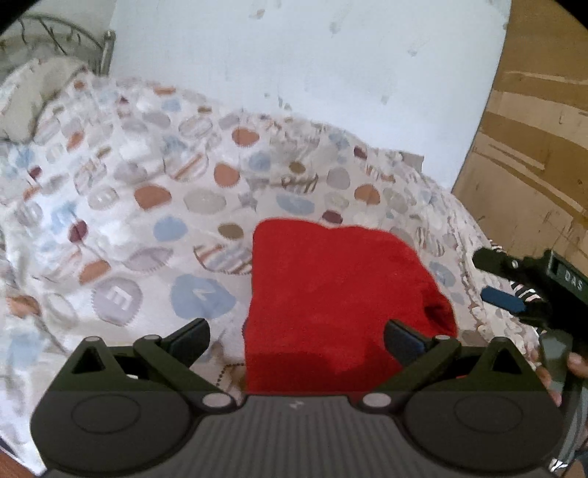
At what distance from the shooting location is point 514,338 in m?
0.352

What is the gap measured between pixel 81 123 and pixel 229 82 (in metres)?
1.027

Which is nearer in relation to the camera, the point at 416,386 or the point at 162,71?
the point at 416,386

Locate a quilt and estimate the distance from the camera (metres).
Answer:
(154, 206), 0.371 metres

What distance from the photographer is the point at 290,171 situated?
0.559 meters

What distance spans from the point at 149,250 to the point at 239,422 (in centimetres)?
31.6

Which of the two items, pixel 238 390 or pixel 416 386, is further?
pixel 238 390

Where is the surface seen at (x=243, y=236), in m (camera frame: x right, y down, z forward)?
(-0.078, -0.028, 0.386)

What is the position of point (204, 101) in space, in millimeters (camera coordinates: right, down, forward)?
(-245, -404, 605)

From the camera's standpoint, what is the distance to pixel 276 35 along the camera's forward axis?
42.06 inches

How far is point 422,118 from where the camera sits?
126.8cm

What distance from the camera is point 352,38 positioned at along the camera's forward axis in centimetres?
106.0

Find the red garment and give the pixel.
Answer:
(331,294)

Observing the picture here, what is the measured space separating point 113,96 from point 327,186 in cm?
60.6

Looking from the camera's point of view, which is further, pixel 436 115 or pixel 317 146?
pixel 436 115

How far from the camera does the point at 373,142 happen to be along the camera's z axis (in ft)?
4.522

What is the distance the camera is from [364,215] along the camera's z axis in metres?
0.515

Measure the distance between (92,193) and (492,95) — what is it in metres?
1.841

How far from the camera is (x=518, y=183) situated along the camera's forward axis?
2.996 ft
